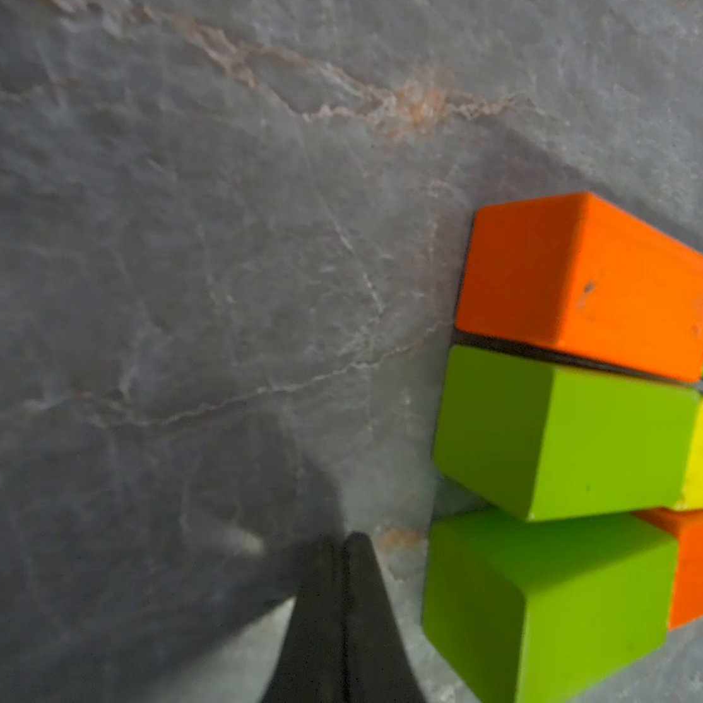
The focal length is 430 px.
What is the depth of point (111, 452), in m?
0.076
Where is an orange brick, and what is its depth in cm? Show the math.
Position in the image: (577, 281)
Opposite edges: (575, 354), (609, 203)
Apparent span = sqrt((609 - 575)**2 + (354 - 203)**2) = 155 px
Real span ~ 2.9 cm
Distance = focal length * real span / apparent span = 430 * 2.9 / 155 = 8.0 cm
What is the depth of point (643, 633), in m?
0.105
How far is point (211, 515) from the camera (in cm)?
8.5
